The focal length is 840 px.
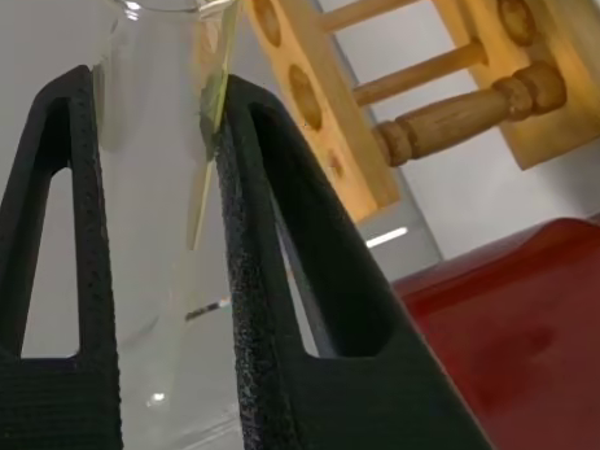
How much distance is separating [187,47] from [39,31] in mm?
389

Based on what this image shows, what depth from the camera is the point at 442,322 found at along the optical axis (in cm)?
25.4

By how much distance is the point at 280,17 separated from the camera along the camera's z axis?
26.0 cm

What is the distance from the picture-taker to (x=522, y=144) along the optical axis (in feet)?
1.035

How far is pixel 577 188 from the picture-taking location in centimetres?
32.9

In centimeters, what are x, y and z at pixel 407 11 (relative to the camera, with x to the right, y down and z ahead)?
(4.7, -9.7, 39.2)

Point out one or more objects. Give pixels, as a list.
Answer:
- tube (162,7)

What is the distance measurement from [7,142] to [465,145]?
24.1 centimetres

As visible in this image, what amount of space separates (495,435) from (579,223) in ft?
0.253

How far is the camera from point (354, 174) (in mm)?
257

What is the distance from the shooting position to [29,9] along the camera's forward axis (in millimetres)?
461

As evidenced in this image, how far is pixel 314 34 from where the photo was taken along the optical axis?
0.257 metres

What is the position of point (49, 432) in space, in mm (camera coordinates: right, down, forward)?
(-23, 19, 75)

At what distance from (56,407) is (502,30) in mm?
251

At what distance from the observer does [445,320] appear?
0.254 m
